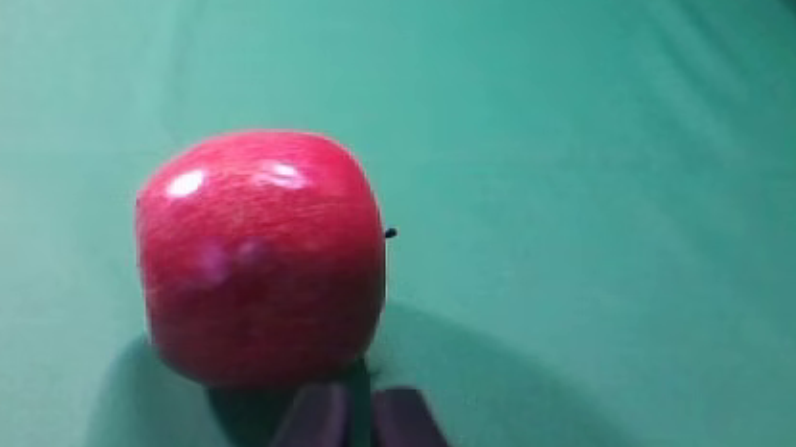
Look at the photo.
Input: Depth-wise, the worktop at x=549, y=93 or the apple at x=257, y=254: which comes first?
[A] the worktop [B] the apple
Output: [B]
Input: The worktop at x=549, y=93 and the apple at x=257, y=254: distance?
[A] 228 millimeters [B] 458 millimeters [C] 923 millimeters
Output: [A]
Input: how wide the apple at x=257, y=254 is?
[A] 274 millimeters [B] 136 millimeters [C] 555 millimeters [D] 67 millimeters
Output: [D]
